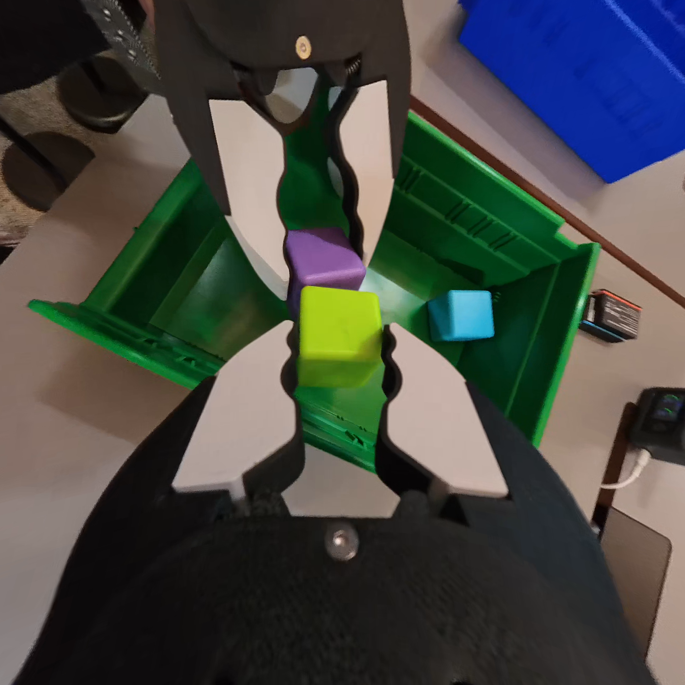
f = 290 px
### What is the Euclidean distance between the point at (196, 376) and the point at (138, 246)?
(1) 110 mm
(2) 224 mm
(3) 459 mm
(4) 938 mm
1

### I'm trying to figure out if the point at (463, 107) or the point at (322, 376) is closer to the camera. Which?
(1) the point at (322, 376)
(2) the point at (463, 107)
1

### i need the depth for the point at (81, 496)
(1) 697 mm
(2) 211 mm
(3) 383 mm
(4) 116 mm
2

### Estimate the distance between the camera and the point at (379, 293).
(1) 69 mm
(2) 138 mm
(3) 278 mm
3

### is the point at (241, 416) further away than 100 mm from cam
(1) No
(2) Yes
1

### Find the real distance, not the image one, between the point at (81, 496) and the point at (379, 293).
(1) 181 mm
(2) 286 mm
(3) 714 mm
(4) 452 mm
2

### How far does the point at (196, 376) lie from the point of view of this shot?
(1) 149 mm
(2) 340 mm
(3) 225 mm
1

